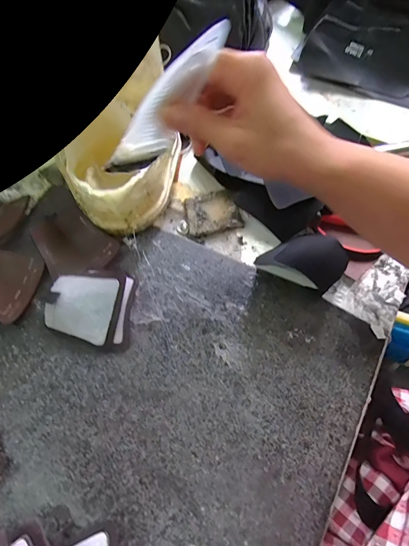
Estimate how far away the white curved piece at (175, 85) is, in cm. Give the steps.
Edge pixels: (218, 22), (133, 167)
Real span ≈ 12.3 cm
Span in the image = √((218 - 133)² + (167 - 22)²) = 168 px
Focal length ≈ 340 px
Depth = focal length × real span / span in the image = 340 × 12.3 / 168 = 24.9 cm
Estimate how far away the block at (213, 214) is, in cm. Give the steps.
Edge pixels: (185, 221), (237, 207)
Real span ≈ 6.4 cm
Span in the image = √((237 - 185)² + (221 - 207)²) = 54 px
Depth = focal length × real span / span in the image = 340 × 6.4 / 54 = 40.3 cm
